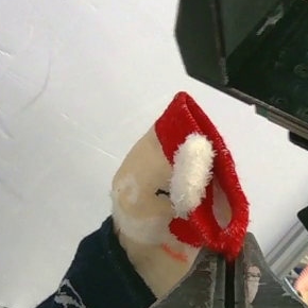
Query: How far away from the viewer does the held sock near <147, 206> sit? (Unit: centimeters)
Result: Roughly 16.2 cm from the viewpoint.
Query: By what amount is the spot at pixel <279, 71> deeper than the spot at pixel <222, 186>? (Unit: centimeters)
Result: 2.3 cm more distance.
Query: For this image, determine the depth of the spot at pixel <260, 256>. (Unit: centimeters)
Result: It's roughly 11.3 cm from the lens.
